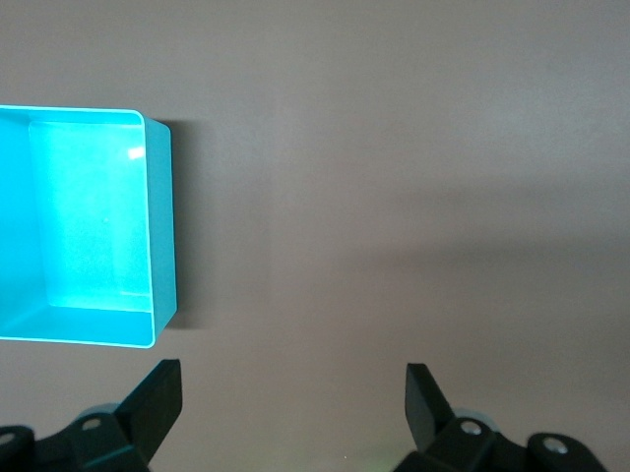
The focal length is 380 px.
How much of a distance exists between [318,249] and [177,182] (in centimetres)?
24.0

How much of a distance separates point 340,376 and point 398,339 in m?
0.116

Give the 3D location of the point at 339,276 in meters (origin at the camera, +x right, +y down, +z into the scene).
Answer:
(0.033, 0.058, 0.605)

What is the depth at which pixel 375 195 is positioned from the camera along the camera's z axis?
0.577 meters

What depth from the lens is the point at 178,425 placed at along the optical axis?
2.206 feet

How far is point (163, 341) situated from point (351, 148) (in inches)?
17.42

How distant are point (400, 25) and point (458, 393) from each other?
58.2 cm

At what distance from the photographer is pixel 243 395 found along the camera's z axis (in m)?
0.654

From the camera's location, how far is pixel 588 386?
0.624 metres

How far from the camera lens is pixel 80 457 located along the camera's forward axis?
9.0 centimetres

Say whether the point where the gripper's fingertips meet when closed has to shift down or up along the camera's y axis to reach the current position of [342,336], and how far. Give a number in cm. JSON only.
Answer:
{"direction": "down", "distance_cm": 9.6}

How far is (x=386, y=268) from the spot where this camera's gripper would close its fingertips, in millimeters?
451

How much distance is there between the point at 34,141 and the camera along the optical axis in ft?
1.916

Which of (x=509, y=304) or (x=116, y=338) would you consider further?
(x=509, y=304)

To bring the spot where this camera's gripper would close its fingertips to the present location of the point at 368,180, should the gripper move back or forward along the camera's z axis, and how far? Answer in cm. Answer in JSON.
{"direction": "forward", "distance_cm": 40.9}

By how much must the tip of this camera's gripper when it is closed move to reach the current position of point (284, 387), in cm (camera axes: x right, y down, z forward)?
(-4.6, 19.0, 48.4)

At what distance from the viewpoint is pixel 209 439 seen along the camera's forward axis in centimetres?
67.5

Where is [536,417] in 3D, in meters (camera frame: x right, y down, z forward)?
(0.370, 0.300, 0.639)

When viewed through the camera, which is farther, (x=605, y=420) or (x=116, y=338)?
(x=605, y=420)

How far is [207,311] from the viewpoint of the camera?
626mm

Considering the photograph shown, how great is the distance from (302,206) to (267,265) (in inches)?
4.38

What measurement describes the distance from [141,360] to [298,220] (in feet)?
1.200

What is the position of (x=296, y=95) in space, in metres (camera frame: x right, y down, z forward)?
(-0.031, -0.210, 0.553)

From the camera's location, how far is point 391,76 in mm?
543
